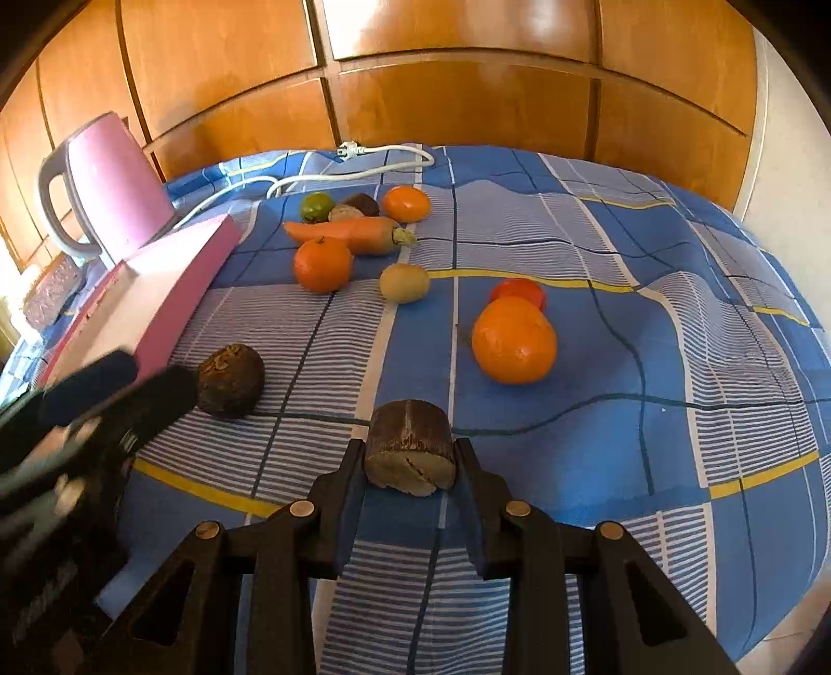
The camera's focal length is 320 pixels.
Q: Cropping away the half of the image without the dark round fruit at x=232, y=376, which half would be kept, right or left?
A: left
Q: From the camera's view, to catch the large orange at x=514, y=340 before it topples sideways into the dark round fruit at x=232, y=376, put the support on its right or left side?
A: left
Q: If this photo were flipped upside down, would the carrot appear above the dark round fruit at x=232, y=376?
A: no
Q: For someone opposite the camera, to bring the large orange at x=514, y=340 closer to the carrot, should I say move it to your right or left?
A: right
